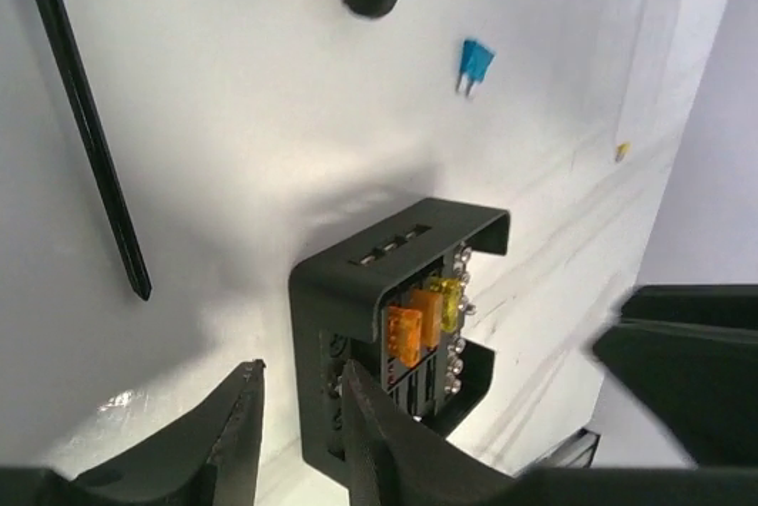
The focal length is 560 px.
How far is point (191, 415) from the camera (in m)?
0.105
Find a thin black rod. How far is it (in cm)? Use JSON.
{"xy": [56, 23], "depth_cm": 9.5}
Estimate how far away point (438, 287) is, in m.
0.188
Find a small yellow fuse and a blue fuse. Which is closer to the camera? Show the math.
Small yellow fuse: at (449, 287), depth ≈ 18.7 cm
Blue fuse: at (478, 56), depth ≈ 21.1 cm
Compare the depths: 18.7 < 21.1
Answer: small yellow fuse
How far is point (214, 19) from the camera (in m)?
0.125
